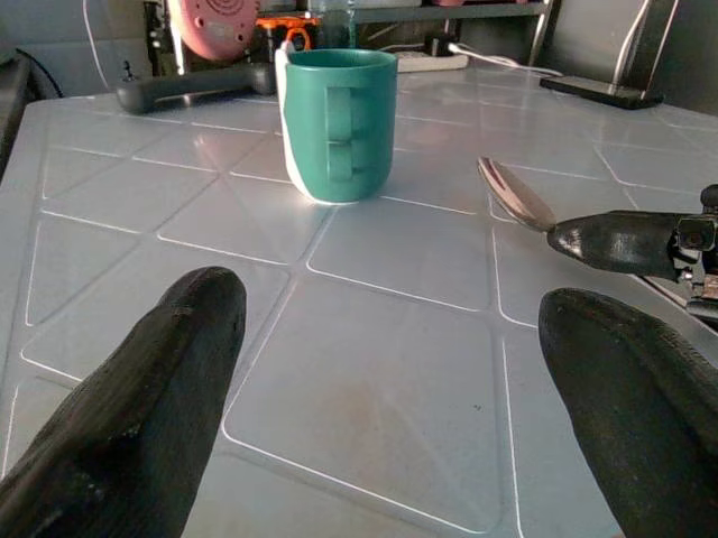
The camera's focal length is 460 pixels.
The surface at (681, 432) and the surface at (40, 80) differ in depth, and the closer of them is the surface at (681, 432).
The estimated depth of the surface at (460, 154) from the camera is 16.2 inches.
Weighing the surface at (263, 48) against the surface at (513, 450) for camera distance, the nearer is the surface at (513, 450).
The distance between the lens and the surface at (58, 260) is 10.2 inches.
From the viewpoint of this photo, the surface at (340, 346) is 8.0 inches away.
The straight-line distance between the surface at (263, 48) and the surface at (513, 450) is 23.5 inches.
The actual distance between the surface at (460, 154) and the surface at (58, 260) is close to 12.5 inches.
